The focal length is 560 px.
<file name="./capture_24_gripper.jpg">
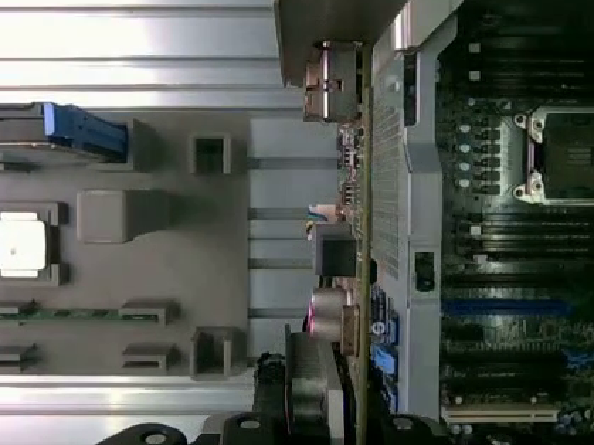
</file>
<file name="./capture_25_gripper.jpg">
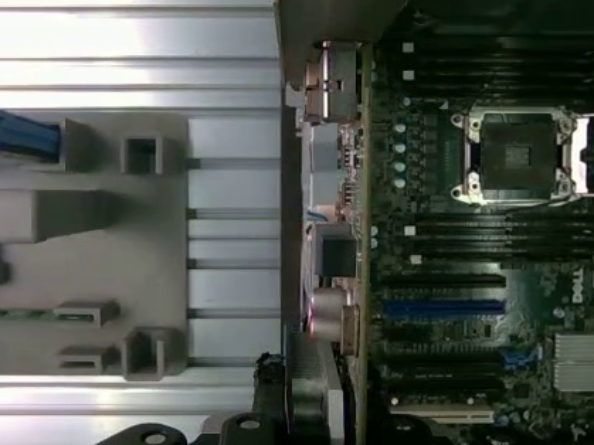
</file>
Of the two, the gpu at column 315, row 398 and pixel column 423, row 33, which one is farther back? pixel column 423, row 33
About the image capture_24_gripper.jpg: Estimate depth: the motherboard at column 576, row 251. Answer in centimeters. 43.1
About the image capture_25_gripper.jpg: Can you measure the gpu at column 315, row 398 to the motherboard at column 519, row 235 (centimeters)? 35.5
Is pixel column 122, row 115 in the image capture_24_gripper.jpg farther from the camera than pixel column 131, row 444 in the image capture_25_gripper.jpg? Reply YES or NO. YES
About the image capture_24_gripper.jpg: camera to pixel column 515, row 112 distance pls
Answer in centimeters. 42.5
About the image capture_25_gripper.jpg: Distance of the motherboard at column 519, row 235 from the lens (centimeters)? 43.0
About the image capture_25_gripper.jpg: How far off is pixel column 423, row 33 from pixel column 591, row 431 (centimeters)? 33.6
